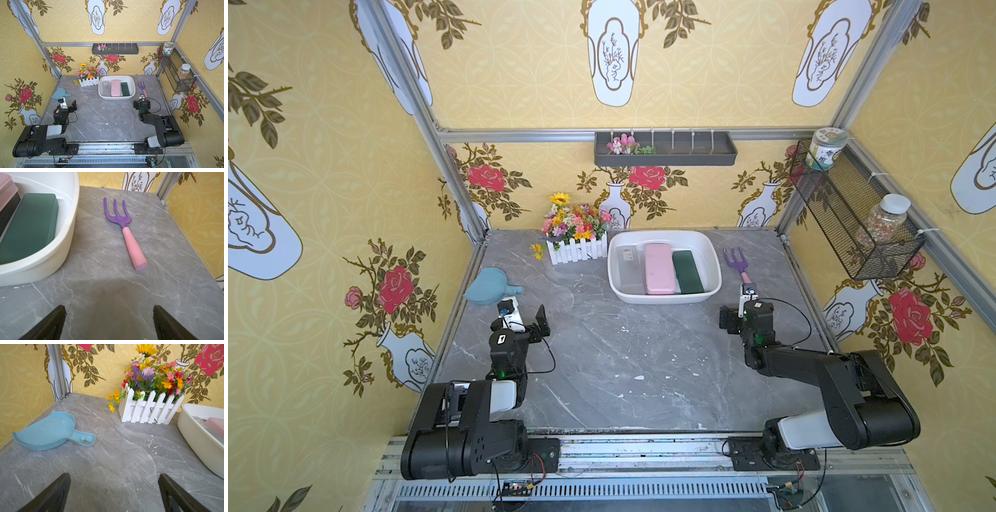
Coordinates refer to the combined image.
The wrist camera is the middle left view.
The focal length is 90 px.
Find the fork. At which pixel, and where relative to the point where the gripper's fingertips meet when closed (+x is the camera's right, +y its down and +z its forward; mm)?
(124, 229), offset (34, -110, 138)

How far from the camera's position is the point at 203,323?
0.17 m

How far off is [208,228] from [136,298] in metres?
0.31

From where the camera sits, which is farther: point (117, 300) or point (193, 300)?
point (193, 300)

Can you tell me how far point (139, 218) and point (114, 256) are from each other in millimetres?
165

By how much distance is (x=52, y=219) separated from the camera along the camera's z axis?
19.2 centimetres

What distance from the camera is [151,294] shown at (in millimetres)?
179

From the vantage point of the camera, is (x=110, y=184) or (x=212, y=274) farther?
(x=110, y=184)

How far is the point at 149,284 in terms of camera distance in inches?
7.44

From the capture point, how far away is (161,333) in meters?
0.09

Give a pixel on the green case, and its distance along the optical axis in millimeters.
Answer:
(28, 229), 162 millimeters

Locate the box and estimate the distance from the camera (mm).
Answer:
[69, 229], 119 mm

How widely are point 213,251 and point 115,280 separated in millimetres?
303

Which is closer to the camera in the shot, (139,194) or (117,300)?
(117,300)

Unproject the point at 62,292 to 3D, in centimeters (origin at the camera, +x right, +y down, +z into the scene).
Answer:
(-8.1, 5.6, 15.0)

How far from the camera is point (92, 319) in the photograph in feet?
0.46

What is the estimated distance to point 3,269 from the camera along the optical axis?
2.96 inches

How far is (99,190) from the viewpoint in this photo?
1.127 ft

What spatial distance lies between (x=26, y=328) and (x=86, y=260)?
126mm

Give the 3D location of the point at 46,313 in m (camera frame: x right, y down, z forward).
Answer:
(-0.096, 0.078, 0.132)
